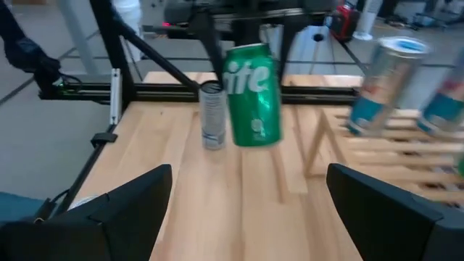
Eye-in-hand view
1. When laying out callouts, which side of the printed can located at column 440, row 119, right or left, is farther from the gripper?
Right.
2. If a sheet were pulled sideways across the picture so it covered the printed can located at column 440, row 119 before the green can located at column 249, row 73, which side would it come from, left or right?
Right.
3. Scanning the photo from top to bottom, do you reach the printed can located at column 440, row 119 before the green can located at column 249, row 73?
No.
